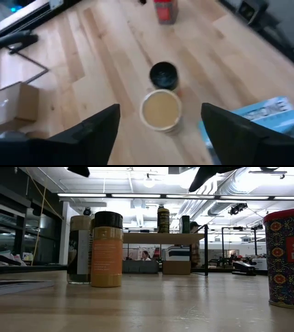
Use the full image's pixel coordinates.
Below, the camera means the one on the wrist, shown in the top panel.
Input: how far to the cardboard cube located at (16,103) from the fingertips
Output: 417 millimetres.
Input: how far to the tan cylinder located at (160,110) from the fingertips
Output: 97 millimetres.
